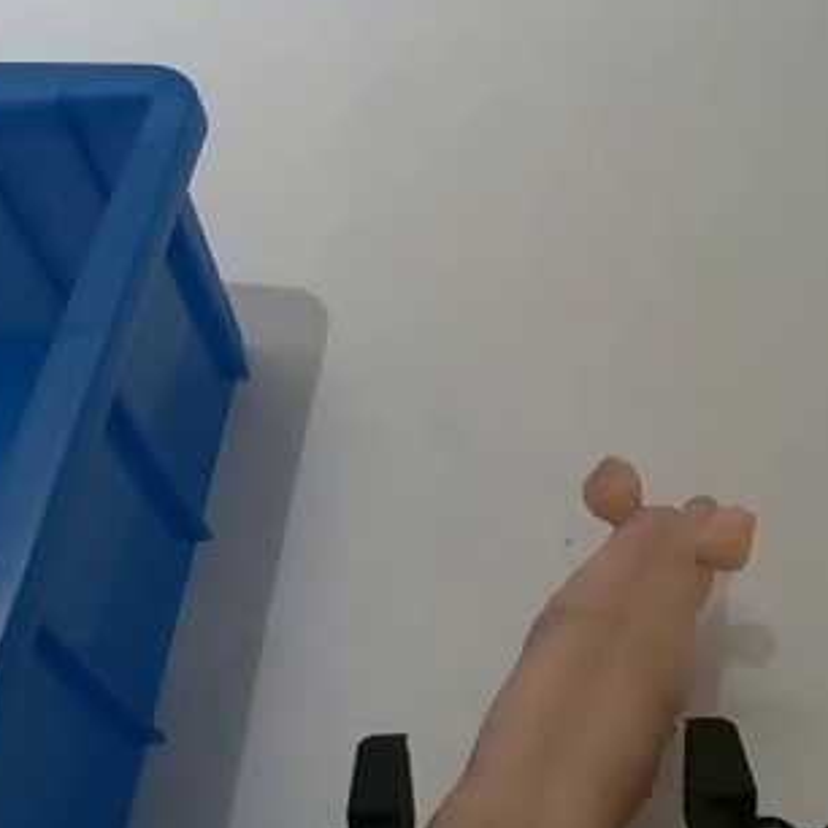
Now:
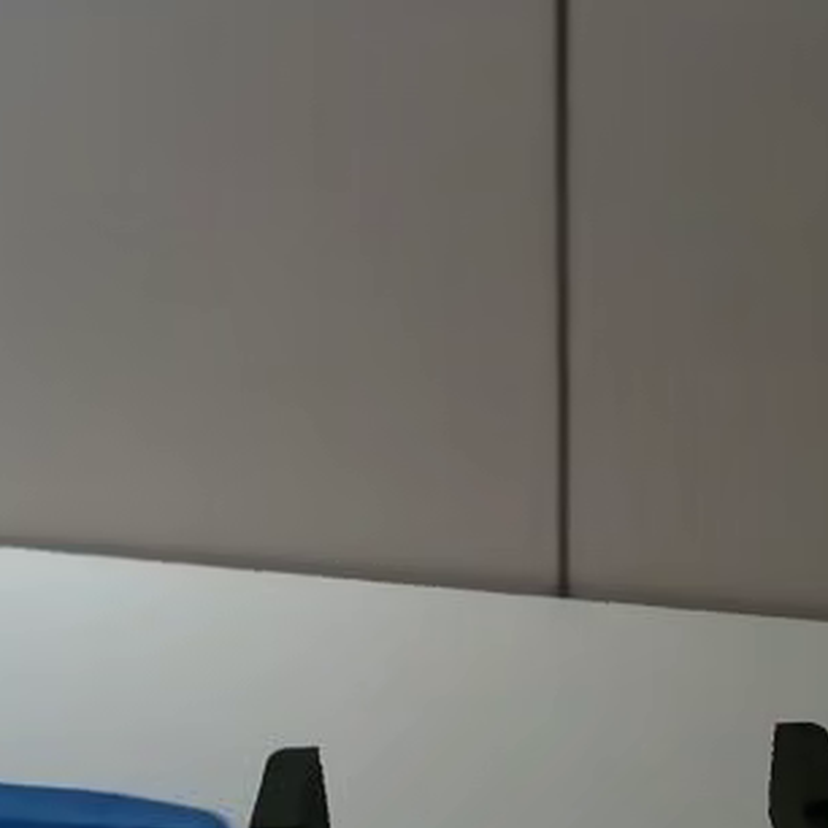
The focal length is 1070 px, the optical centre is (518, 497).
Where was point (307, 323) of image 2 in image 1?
out of view
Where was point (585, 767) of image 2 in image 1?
[673, 62]
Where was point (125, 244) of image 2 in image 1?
out of view
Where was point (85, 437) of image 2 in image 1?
out of view
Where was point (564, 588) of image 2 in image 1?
out of view
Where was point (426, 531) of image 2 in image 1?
out of view
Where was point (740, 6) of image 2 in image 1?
out of view
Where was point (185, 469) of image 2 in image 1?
out of view
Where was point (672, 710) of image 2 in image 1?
out of view
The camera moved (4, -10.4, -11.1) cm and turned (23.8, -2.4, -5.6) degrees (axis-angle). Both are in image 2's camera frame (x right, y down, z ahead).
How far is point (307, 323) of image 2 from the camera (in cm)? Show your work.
Same point in image 1: out of view, so can't triangulate
Depth by eye ≈ 52.3 cm
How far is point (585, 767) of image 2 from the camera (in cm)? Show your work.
Same point in image 1: (673, 62)
Lens distortion: small
Corrected for the turn = (673, 62) rotated by (-23.8, 2.4, 5.6) degrees = (725, 544)
Shift in y = 544 - 767 = -223 px
Pixels from centre = 544 - 497 = 47 px
Depth = (focal length * move down - pixels from centre * move ahead) / shift = (1070 * (-10.4) - 47 * (-11.1)) / (-223) = (-11128 - (-521.7)) / (-223) = -10606.3 / (-223) = 47.6 cm
